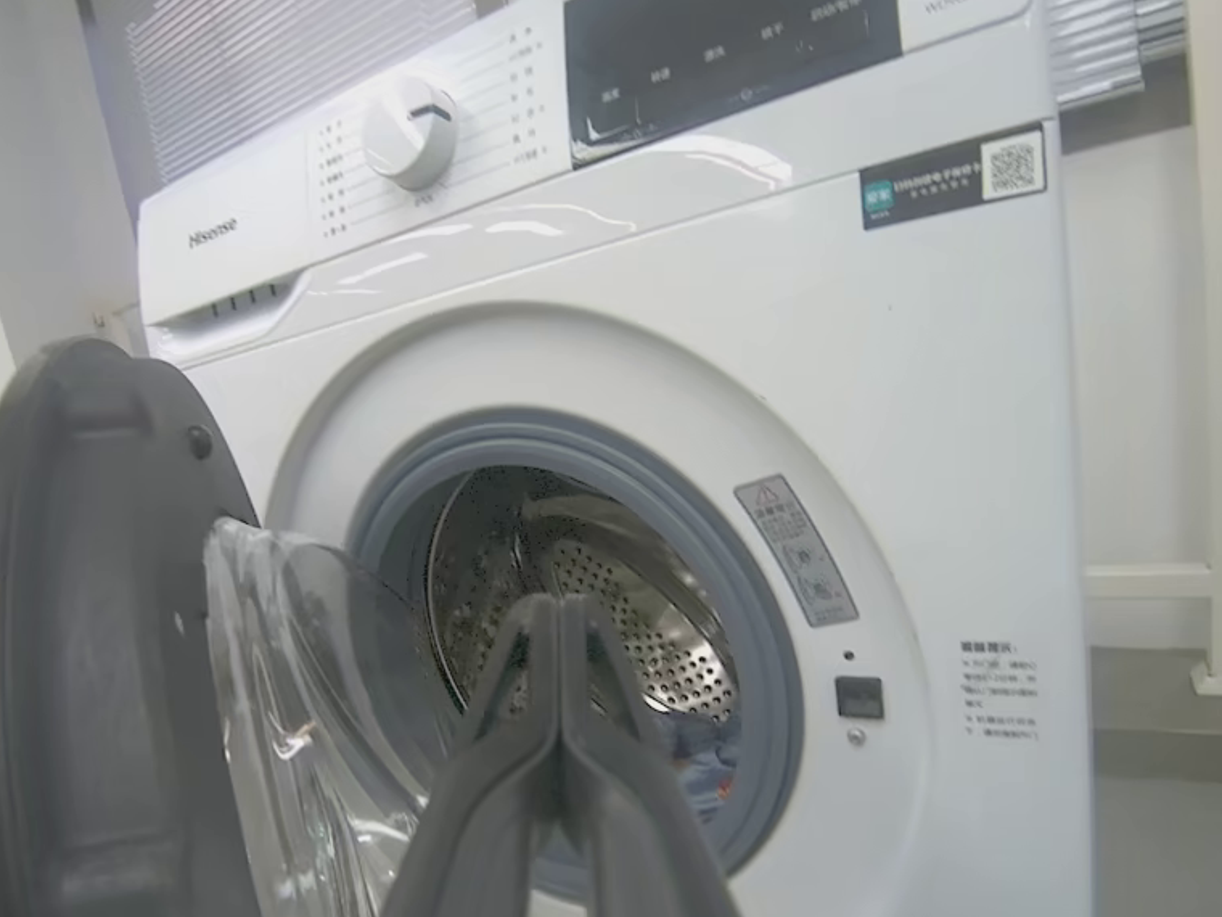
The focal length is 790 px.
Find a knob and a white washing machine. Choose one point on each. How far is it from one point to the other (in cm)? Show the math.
Knob: pixel (410, 118), depth ≈ 41.8 cm
White washing machine: pixel (624, 275), depth ≈ 38.0 cm
Gap across the image ≈ 14.7 cm
Depth gap = 41.8 - 38.0 = 3.8 cm
Total distance = √(gap across the image² + depth gap²) = √(14.7² + 3.8²) = 15.2 cm
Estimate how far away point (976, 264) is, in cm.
29.8
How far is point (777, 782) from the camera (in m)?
0.420
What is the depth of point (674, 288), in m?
0.367
